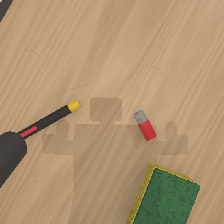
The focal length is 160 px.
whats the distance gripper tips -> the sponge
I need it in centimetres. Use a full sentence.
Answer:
The sponge sits 13.6 cm from the gripper's fingertips.
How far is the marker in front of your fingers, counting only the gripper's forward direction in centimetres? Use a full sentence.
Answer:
Moving straight along its axis, the tool tip reaches the level of the marker after 10.3 cm.
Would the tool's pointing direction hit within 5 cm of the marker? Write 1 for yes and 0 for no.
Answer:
0
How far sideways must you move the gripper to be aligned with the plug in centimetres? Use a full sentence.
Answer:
The lateral offset of the plug from the gripper fingertips is 3.0 cm right.
